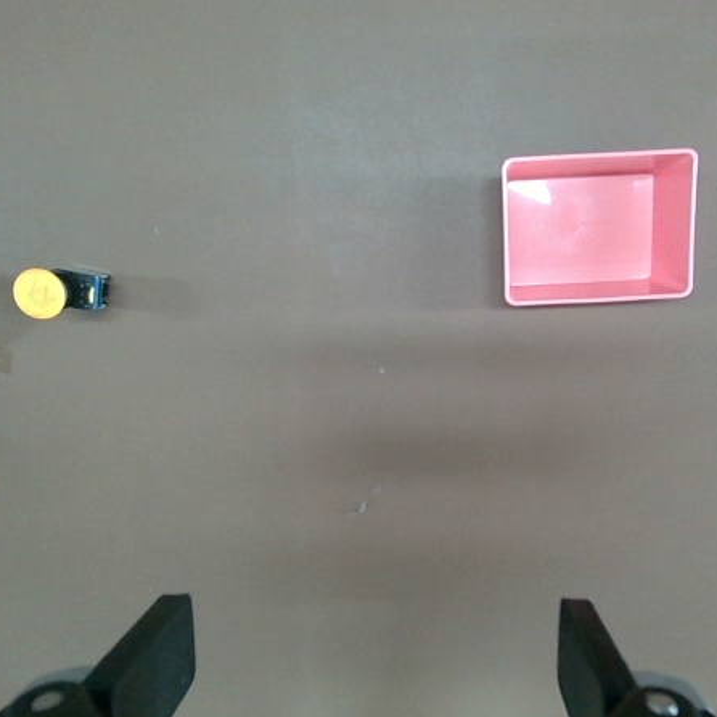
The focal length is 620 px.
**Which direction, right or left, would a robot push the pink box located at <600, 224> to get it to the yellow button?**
left

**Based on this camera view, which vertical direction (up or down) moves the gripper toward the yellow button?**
up

